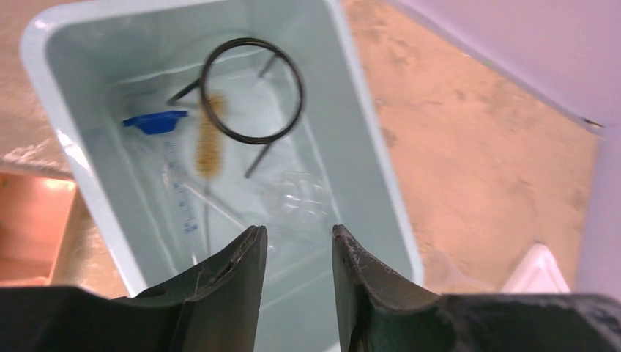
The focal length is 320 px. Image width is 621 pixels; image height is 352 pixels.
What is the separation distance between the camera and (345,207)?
1.158ft

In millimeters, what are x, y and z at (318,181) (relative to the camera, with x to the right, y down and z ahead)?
(4, 3, 378)

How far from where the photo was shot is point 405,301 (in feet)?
0.220

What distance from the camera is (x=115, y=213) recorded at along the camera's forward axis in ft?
0.621

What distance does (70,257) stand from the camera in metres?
0.290

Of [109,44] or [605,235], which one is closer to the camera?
[109,44]

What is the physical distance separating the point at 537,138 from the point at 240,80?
1.762ft

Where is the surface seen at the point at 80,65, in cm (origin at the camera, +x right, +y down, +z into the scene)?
(-15.1, -7.3, 20.0)

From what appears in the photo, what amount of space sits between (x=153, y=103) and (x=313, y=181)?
191 mm

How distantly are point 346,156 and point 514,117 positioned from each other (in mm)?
402

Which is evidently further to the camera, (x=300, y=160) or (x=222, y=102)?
(x=300, y=160)

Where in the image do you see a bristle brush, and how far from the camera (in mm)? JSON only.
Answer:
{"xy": [210, 139], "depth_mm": 342}

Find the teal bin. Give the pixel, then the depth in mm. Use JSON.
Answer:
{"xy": [381, 154], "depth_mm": 268}

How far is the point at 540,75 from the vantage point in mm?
543

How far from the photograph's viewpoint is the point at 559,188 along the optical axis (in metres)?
0.597

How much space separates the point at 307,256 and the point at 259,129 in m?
0.164

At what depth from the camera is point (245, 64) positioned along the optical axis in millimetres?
338

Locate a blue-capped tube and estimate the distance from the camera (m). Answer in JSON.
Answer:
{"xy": [155, 122], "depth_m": 0.282}

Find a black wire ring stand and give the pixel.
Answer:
(253,89)

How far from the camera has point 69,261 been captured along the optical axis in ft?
0.950

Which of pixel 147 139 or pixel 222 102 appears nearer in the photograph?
pixel 147 139
